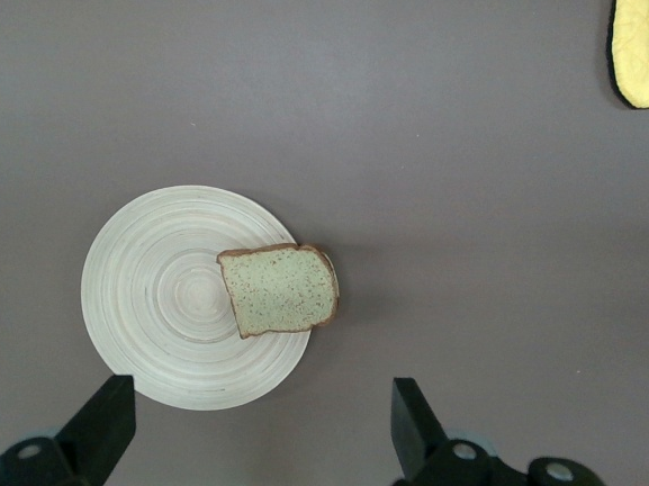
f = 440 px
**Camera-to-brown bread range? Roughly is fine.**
approximately 532 mm

